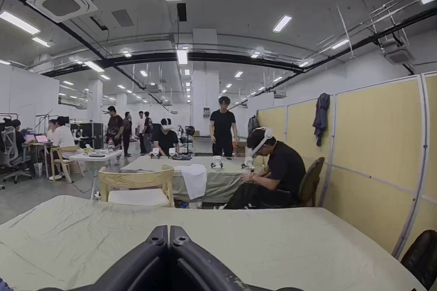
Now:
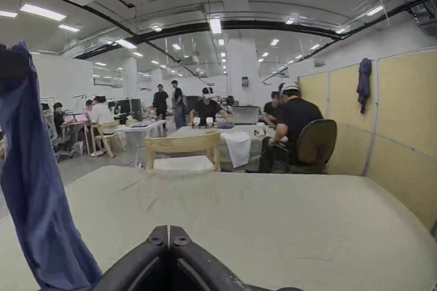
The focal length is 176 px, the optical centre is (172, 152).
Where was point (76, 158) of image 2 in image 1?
[34, 180]
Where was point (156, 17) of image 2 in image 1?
[127, 43]
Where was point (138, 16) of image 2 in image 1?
[109, 40]
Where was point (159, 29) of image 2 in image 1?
[128, 55]
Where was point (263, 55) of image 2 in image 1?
[227, 86]
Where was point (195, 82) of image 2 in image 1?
[159, 109]
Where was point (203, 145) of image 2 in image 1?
[156, 181]
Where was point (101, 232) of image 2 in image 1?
[55, 266]
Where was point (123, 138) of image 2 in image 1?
[82, 164]
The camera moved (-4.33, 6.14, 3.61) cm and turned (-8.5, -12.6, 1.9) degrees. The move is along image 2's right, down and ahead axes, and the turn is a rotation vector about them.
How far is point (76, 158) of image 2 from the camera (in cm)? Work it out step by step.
Match in image 1: (34, 180)
Lens distortion: too large to triangulate
Estimated depth ≈ 335.6 cm
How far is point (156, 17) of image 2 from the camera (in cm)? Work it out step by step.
Match in image 1: (127, 43)
Lens distortion: too large to triangulate
Estimated depth ≈ 545.6 cm
